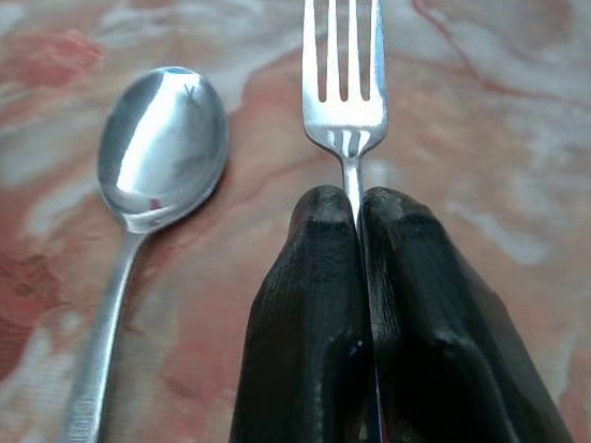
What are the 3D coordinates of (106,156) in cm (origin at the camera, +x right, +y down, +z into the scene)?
(-5.8, -2.0, 13.2)

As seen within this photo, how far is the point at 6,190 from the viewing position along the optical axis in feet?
0.454

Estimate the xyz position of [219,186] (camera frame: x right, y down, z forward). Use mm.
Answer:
(-24, -11, 139)

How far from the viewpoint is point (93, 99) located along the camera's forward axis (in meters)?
0.168

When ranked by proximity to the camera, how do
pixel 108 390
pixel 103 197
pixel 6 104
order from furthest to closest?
pixel 6 104 > pixel 103 197 > pixel 108 390

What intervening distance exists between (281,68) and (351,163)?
0.064 m

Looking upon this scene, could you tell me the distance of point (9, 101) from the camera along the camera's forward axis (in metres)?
0.168

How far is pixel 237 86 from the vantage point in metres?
0.170

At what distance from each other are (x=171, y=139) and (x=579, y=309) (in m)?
0.124

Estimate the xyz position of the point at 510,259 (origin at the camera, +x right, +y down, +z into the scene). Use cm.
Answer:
(6.1, 1.1, 12.4)

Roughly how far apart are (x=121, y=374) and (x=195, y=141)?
0.229 feet

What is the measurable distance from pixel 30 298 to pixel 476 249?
0.409ft

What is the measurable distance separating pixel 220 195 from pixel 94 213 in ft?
0.127

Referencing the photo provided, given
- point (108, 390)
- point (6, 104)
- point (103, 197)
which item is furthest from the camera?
point (6, 104)

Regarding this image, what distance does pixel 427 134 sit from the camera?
151mm

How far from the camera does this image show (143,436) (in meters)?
0.095

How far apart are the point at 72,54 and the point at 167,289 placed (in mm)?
132

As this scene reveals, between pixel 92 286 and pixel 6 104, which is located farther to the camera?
pixel 6 104

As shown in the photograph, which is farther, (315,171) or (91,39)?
(91,39)

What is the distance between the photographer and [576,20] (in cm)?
20.6

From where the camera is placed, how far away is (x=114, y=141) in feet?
0.439

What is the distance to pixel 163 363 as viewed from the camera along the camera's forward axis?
0.105 metres

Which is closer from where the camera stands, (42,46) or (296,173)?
(296,173)
